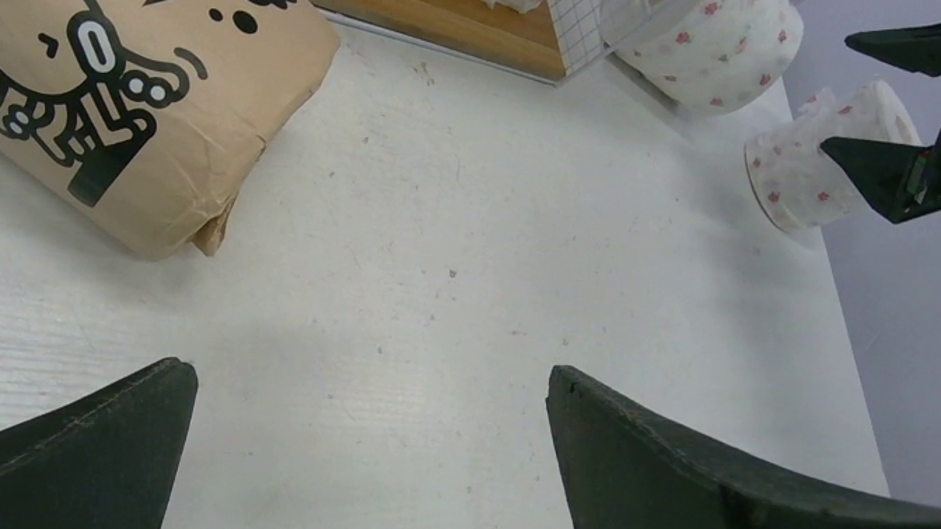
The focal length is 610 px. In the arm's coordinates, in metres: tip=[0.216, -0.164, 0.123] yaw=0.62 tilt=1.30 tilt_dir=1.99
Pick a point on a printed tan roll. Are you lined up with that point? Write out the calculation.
Printed tan roll: pixel (130, 72)
Where the gripper would land, going straight down: (205, 431)
Error right in the picture ≈ -0.062 m
Error up in the picture ≈ 0.080 m
Picture right, in the arm's axes = (cos(yaw), sin(yaw)) = (cos(0.62), sin(0.62)) = (0.814, 0.581)
Picture up, in the arm's axes = (-sin(yaw), cos(yaw)) = (-0.581, 0.814)
Move = error right × picture right + error up × picture up = -0.062 × (0.814, 0.581) + 0.080 × (-0.581, 0.814) = (-0.097, 0.029) m
Target = tip + move = (0.216, -0.164) + (-0.097, 0.029) = (0.119, -0.135) m
Distance to move = √((-0.097)² + 0.029²) = 0.101 m
Lined up (within 0.02 m)? 0.101 ≥ 0.02, so no
